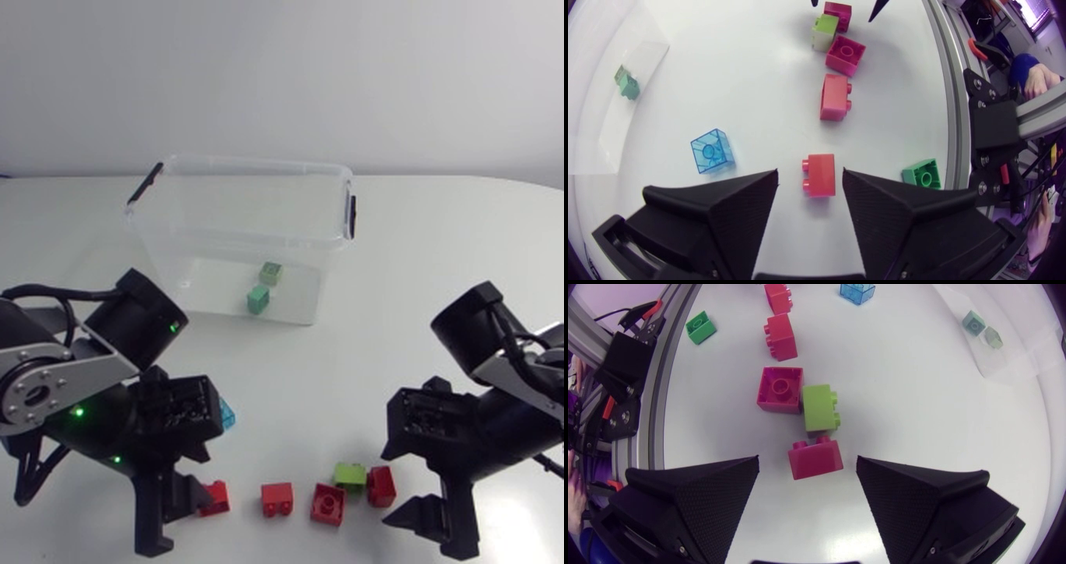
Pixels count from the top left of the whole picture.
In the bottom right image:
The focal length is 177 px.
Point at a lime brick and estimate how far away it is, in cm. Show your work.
Location: (821, 407)
Opposite edges: (819, 384), (823, 430)
Size in the image = sqrt((823 - 819)**2 + (430 - 384)**2) = 46 px
Actual size ~ 3.2 cm
Depth = focal length * actual size / size in the image = 177 * 3.2 / 46 = 12.3 cm
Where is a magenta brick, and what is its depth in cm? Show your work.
Location: (815, 457)
Opposite edges: (790, 463), (839, 450)
Size in the image = sqrt((839 - 790)**2 + (463 - 450)**2) = 51 px
Actual size ~ 3.2 cm
Depth = focal length * actual size / size in the image = 177 * 3.2 / 51 = 11.1 cm
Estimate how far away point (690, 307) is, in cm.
20.2
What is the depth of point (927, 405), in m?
0.15
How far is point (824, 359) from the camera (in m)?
0.16
